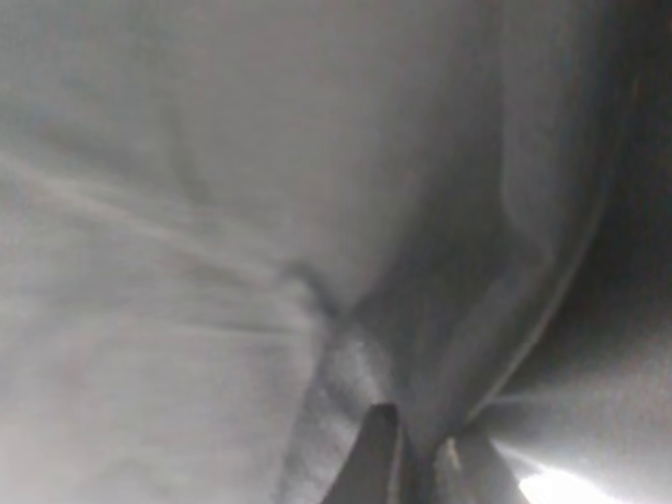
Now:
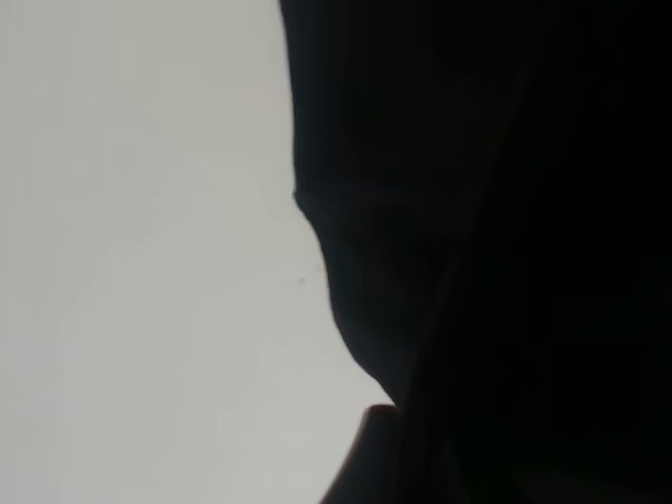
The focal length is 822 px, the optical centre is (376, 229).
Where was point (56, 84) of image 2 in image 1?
out of view
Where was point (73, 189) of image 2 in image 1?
out of view
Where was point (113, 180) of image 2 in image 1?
out of view
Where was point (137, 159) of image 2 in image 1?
out of view
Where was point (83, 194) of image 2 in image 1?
out of view
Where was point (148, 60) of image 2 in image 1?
out of view
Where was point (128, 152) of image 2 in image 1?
out of view
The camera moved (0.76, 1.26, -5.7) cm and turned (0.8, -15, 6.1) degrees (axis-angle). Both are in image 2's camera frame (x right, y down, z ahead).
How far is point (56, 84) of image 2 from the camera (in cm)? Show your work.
In image 1: out of view, so can't triangulate
Depth ~ 31.3 cm
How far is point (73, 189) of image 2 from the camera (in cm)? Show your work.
In image 1: out of view, so can't triangulate
Depth ~ 32.7 cm
